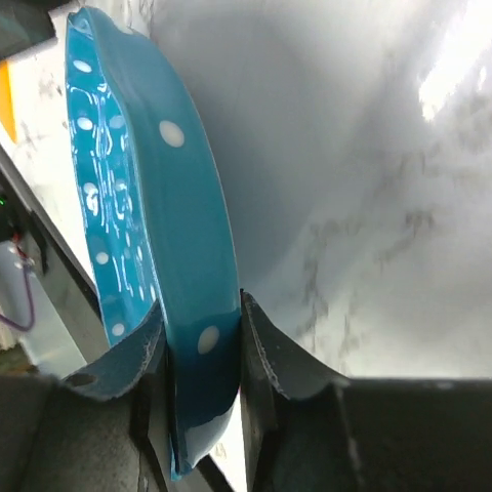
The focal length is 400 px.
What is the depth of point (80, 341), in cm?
47.8
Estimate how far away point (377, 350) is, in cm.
14.6
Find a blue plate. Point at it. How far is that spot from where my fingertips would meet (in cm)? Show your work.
Where the fingertips would meet: at (209, 303), depth ≈ 14.9 cm
Blue plate: at (149, 185), depth ≈ 9.4 cm
Ahead = object depth - fingertip depth = 9.4 - 14.9 = -5.5 cm
Right of the fingertips ≈ -1.3 cm
Down from the fingertips ≈ -3.5 cm
Total distance = √(ahead² + right² + down²) = √((-5.5)² + (-1.3)² + (-3.5)²) = 6.6 cm
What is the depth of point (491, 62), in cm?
9.3
